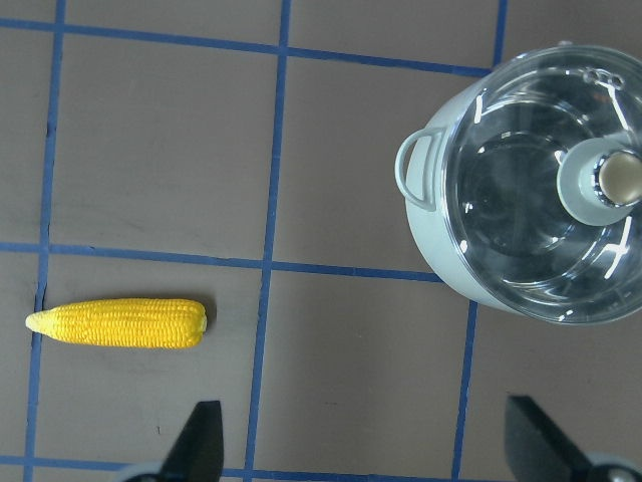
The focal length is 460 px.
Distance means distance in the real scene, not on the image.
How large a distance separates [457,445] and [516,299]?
229 mm

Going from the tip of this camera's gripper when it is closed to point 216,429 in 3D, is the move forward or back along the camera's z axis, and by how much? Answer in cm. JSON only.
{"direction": "back", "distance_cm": 2.2}

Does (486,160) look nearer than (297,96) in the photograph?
Yes

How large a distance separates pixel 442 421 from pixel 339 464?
5.07 inches

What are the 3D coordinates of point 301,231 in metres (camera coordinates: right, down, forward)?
(-0.027, -0.010, 0.519)

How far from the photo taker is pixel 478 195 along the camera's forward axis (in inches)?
18.77

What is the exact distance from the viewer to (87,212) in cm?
50.3

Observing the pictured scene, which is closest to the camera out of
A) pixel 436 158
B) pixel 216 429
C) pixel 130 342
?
pixel 216 429

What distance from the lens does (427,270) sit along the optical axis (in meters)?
0.53

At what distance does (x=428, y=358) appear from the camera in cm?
53.4

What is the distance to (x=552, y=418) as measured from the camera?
0.55 meters

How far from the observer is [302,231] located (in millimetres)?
520

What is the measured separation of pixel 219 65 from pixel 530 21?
35.7 centimetres

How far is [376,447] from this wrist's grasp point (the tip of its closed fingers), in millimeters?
416

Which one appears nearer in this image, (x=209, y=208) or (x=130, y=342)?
(x=130, y=342)

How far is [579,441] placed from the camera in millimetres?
551

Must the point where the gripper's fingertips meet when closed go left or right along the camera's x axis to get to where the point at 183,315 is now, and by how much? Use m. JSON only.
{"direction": "left", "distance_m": 0.157}

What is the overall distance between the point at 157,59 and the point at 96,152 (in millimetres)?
120

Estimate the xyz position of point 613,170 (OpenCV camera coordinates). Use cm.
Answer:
(21.6, -5.3, 34.8)

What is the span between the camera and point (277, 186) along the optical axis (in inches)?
20.32

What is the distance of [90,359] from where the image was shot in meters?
0.51

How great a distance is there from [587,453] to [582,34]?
0.49m

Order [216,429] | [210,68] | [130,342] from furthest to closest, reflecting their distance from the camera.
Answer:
1. [210,68]
2. [130,342]
3. [216,429]

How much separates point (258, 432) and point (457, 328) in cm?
25.6

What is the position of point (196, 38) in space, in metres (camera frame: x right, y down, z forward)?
(-0.141, -0.219, 0.505)

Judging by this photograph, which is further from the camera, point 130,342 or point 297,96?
point 297,96

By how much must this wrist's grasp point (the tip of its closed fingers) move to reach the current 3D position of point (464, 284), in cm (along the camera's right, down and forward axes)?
(11.9, -1.7, 27.5)
